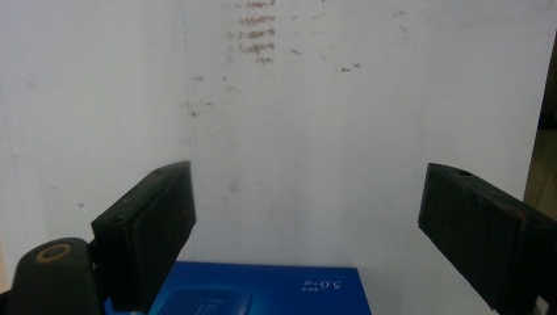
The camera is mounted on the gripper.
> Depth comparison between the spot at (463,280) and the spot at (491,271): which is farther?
spot at (463,280)
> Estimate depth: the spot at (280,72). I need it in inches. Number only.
9.6
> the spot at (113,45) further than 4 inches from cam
yep
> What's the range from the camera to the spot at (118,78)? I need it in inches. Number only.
10.1
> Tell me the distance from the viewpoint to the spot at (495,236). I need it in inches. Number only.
2.5
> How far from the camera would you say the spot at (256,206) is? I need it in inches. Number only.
10.5
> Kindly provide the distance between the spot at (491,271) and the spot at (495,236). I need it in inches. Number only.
0.3
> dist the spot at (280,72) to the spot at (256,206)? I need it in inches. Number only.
4.8
